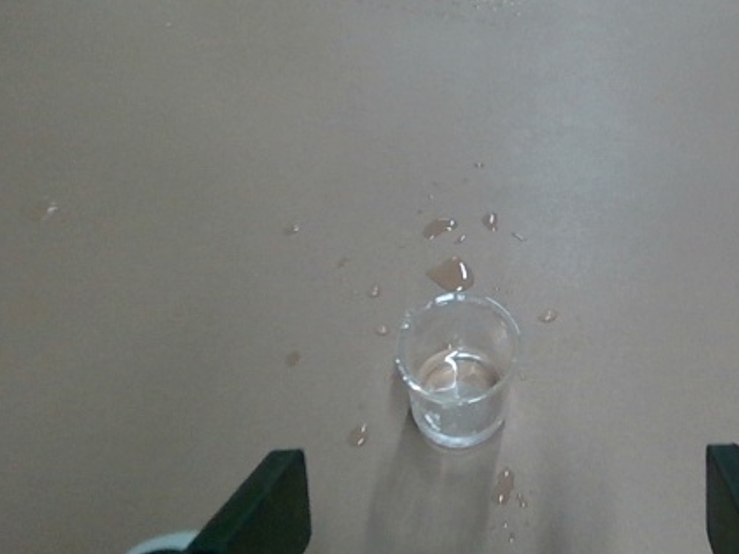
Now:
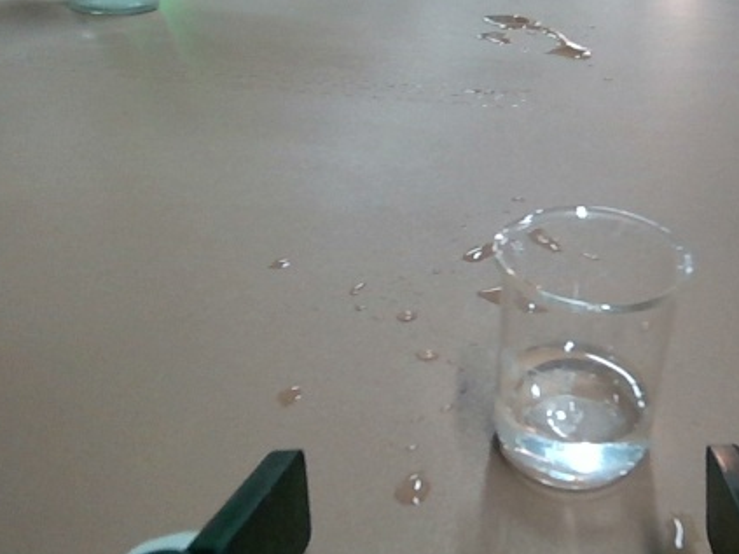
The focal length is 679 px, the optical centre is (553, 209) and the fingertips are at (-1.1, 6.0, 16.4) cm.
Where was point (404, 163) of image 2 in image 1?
[394, 108]
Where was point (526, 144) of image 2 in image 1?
[505, 86]
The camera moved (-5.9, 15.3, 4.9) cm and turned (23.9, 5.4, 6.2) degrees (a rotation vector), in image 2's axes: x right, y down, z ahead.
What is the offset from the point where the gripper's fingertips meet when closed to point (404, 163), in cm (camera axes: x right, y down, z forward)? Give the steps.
Same point in image 1: (394, 108)
Lens distortion: small
Without the rotation = (394, 108) rotated by (-23.9, -5.4, -6.2) degrees = (323, 420)
Shift in y = 420 - 163 = 257 px
Pixels from centre = 420 - 209 = 211 px
Depth = (focal length * move down - pixels from centre * move ahead) / shift = (679 * 15.3 - 211 * 4.9) / 257 = (10388.7 - 1033.9) / 257 = 9354.8 / 257 = 36.4 cm
Right of the camera = (x - centre x) * depth / focal length = (404 - 553) * 36.4 / 679 = -8.0 cm
Down from the camera = (y - centre y) * depth / focal length = (163 - 209) * 36.4 / 679 = -2.5 cm
Offset = (right, down, depth) - fingertips = (-8.0, -2.5, 36.4) - (-1.1, 6.0, 16.4) = (-6.9, -8.5, 20.0) cm
Would closing now pinch that exact spot? no
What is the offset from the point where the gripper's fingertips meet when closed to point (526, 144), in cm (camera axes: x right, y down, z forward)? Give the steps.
Same point in image 1: (505, 86)
Lens distortion: small
Without the rotation = (505, 86) rotated by (-23.9, -5.4, -6.2) degrees = (440, 383)
Shift in y = 383 - 144 = 239 px
Pixels from centre = 383 - 209 = 174 px
Depth = (focal length * move down - pixels from centre * move ahead) / shift = (679 * 15.3 - 174 * 4.9) / 239 = (10388.7 - 852.6) / 239 = 9536.1 / 239 = 39.9 cm
Right of the camera = (x - centre x) * depth / focal length = (526 - 553) * 39.9 / 679 = -1.6 cm
Down from the camera = (y - centre y) * depth / focal length = (144 - 209) * 39.9 / 679 = -3.8 cm
Offset = (right, down, depth) - fingertips = (-1.6, -3.8, 39.9) - (-1.1, 6.0, 16.4) = (-0.5, -9.8, 23.5) cm
Would closing now pinch that exact spot? no
